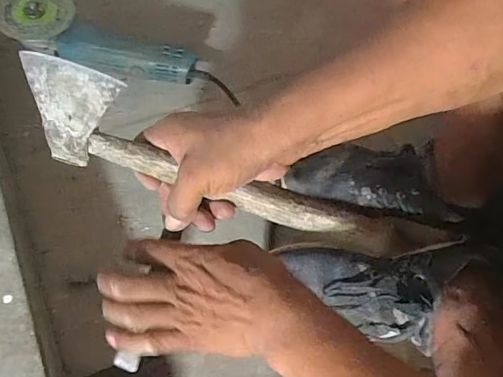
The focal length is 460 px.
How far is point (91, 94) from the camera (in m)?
0.365
